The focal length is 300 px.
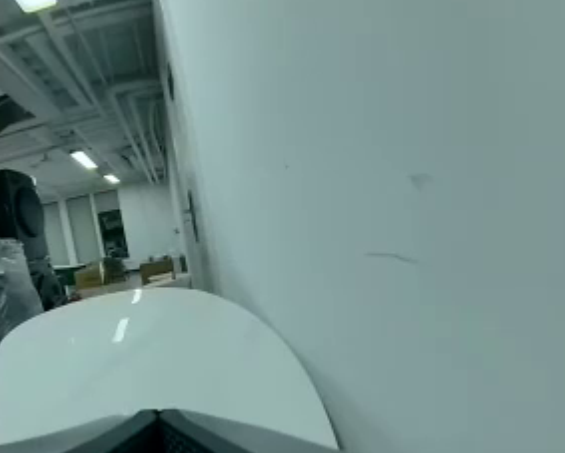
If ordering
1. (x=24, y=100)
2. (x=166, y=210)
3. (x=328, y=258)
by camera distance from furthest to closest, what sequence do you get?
(x=166, y=210)
(x=24, y=100)
(x=328, y=258)

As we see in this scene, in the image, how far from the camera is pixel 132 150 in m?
3.364

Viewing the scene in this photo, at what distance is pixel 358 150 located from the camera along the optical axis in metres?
0.244

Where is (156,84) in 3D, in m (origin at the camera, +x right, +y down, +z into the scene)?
(-0.930, -1.182, 2.232)

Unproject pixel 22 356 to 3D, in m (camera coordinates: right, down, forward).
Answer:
(-0.490, 0.253, 0.406)

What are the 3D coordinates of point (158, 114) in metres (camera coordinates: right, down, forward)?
(-1.154, -1.155, 2.803)

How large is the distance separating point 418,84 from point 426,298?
0.124 metres

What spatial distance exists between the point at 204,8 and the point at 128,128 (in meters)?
2.813

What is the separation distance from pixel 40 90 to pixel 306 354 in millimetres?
2722

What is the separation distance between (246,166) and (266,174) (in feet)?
0.322

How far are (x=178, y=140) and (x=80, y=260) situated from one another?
9.121 ft

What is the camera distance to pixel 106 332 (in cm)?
53.8

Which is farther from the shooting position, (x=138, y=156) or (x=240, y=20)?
(x=138, y=156)

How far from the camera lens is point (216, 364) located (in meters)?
0.407

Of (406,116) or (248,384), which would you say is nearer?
(406,116)

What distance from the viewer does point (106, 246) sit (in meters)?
3.509

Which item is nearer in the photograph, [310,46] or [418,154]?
[418,154]

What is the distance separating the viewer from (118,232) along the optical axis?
3.538 m

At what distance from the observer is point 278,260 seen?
0.453m

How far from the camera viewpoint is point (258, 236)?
0.532m

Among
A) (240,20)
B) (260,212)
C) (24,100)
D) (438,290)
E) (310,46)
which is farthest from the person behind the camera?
(24,100)

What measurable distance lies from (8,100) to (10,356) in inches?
91.65

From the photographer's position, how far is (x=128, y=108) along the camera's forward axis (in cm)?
246.3
